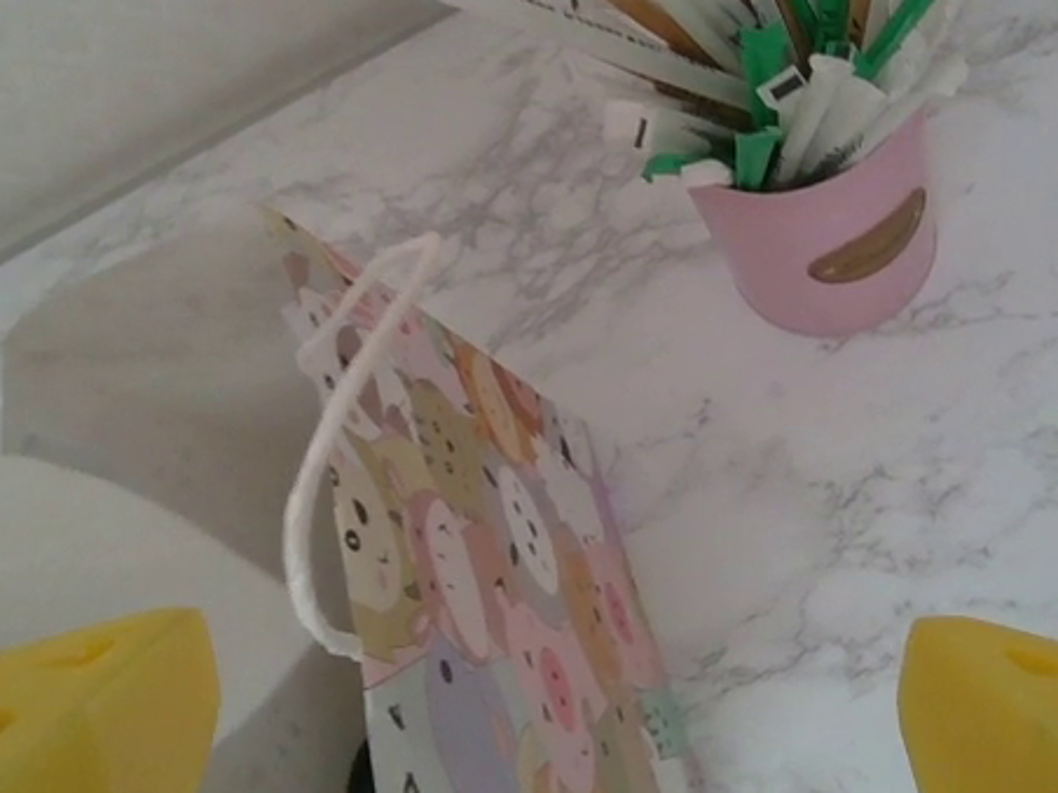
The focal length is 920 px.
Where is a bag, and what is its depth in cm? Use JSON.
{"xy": [523, 716], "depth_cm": 26.7}
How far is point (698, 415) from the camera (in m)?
0.481
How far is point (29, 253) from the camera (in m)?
0.756
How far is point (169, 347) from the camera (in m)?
0.326
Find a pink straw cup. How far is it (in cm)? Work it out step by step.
Location: (829, 258)
Edge pixels: (732, 275), (930, 208)
Size in the image = √((930 - 732)² + (275 - 208)²) = 209 px
Actual size ≈ 9.2 cm
Distance = focal length · actual size / size in the image = 920 · 9.2 / 209 = 40.5 cm
